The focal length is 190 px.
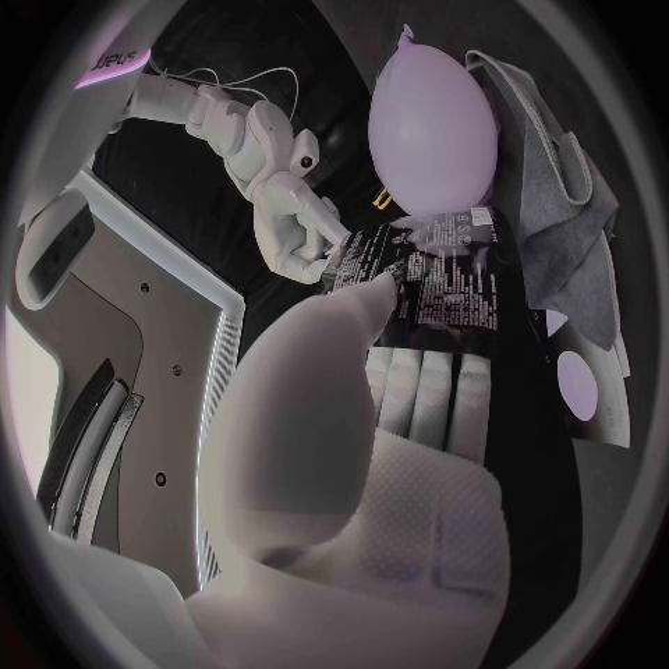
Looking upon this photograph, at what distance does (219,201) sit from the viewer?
3.488 feet

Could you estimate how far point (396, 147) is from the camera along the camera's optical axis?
0.159 meters

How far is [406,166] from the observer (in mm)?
165

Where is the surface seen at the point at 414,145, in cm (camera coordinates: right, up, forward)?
(7.9, 15.3, 14.5)

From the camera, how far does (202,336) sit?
1.257m

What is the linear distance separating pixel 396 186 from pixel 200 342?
153.2 centimetres

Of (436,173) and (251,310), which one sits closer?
(436,173)

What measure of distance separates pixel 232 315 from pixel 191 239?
0.635 metres

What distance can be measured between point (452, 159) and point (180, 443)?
61.65 inches

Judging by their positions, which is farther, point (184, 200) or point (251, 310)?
point (251, 310)

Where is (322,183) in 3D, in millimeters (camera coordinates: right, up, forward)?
(-93, 838, 1147)

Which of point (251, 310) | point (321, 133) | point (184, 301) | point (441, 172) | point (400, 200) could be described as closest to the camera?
point (441, 172)

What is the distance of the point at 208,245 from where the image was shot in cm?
128.6

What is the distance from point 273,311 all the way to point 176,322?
0.758 meters

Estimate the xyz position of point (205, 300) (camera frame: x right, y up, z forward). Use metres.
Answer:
(-1.081, 0.228, 1.340)

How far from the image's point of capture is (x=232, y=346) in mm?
1432

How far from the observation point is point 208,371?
1227 mm

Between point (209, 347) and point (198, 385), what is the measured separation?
0.258 m

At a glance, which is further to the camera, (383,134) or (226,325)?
(226,325)

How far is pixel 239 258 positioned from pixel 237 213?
344 millimetres

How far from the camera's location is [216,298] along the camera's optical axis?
142.6cm

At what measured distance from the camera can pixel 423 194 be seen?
173 mm

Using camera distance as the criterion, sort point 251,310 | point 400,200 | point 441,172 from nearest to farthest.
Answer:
1. point 441,172
2. point 400,200
3. point 251,310
